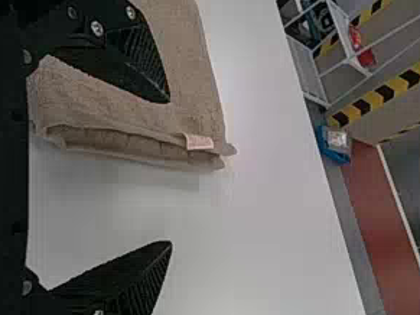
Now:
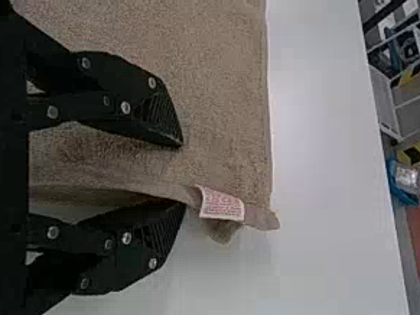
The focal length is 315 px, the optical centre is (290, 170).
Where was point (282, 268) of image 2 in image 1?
[244, 189]
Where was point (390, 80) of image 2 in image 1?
[312, 51]
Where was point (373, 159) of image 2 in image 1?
[299, 113]
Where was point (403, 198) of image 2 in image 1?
[336, 159]
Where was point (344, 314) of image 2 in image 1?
[292, 218]
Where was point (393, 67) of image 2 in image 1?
[313, 38]
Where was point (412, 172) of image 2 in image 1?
[341, 134]
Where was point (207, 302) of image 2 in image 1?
[199, 210]
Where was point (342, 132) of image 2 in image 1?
[273, 93]
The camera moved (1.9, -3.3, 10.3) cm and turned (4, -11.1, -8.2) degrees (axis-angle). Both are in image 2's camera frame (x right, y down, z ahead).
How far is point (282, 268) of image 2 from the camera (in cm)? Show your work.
Same point in image 1: (244, 189)
Lens distortion: small
With the camera's turn undone = (244, 189) rotated by (-4, 11.1, 8.2) degrees = (301, 208)
Disparity in y = 208 - 268 = -60 px
Pixels from centre = 208 - 170 = 38 px
Depth = (focal length * move down - pixels from centre * move ahead) / disparity = (315 * (-3.3) - 38 * 10.3) / (-60) = (-1039.5 - 391.4) / (-60) = -1430.9 / (-60) = 23.8 cm
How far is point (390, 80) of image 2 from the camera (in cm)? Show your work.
Same point in image 1: (312, 51)
Lens distortion: small
With the camera's turn undone = (312, 51) rotated by (-4, 11.1, 8.2) degrees = (389, 80)
Disparity in x = 389 - 390 = -1 px, too small to triangulate
Depth by eye ≈ 245.7 cm
